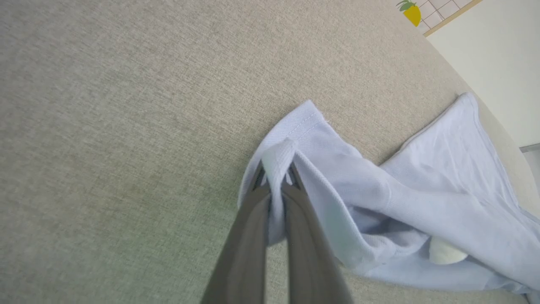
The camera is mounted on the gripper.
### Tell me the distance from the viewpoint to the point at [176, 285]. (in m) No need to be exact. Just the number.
0.10

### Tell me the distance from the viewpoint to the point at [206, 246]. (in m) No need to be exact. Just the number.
0.11

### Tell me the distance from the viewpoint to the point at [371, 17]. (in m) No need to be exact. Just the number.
0.25

